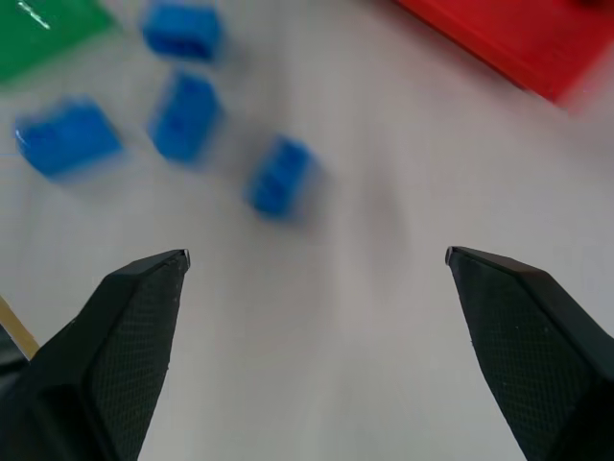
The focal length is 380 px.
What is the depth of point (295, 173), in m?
0.160
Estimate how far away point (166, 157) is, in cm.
17.0
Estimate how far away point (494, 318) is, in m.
0.079
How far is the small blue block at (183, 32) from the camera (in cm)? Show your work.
Physical size ≈ 3.9 cm
Edges: (143, 29), (222, 35)
Size in pixels = sqrt((222 - 143)^2 + (35 - 29)^2) = 79 px
Distance from the camera = focal length * physical size / size in pixels = 380 * 3.9 / 79 = 18.8 cm
